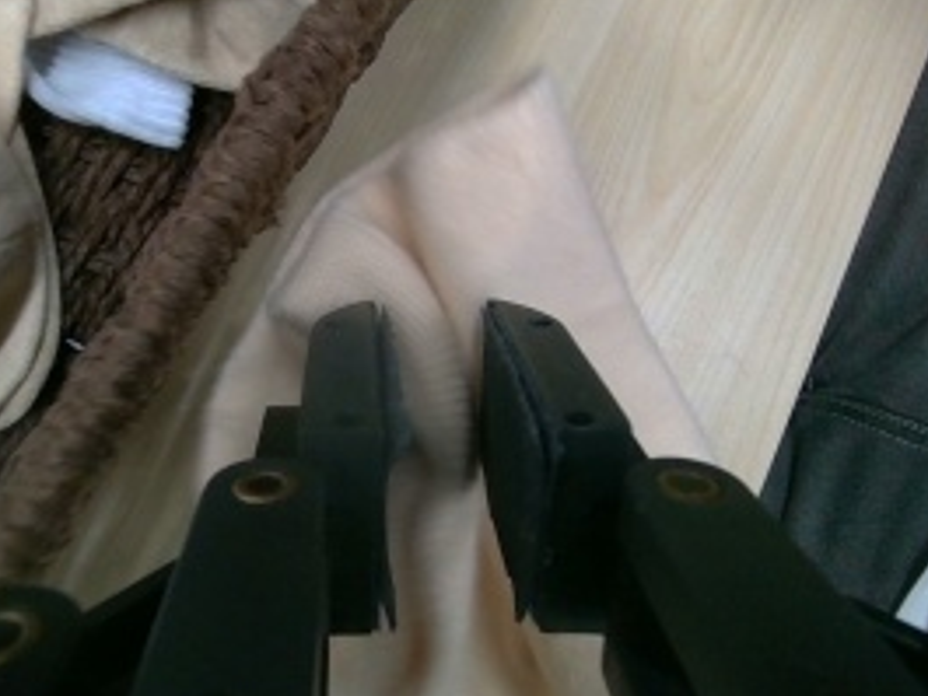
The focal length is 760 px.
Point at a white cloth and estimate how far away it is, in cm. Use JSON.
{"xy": [103, 89], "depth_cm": 18.7}
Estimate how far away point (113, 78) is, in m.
0.186
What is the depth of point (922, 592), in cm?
30.0
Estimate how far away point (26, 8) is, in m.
0.174
